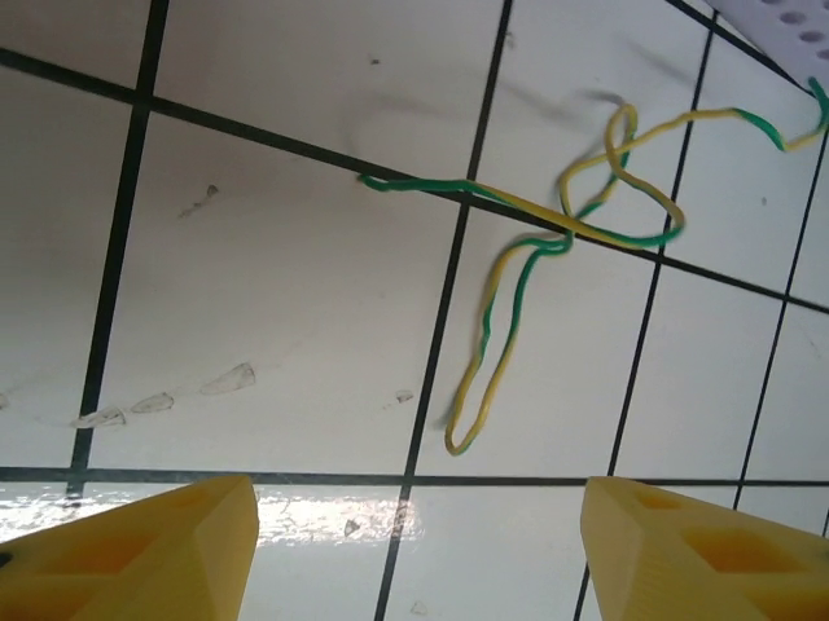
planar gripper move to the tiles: Left: 46 mm / up: 20 mm.
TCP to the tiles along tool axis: 71 mm.
